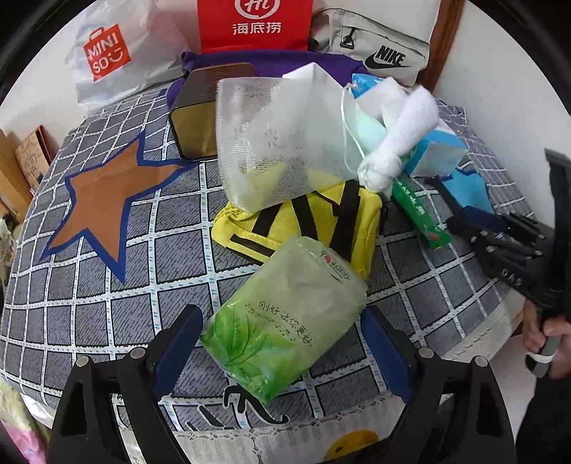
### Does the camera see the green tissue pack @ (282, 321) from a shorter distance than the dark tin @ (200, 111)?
yes

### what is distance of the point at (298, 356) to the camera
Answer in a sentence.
The point at (298, 356) sits about 0.094 m away.

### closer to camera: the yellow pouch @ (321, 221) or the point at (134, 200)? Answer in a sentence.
The yellow pouch @ (321, 221) is the nearer one.

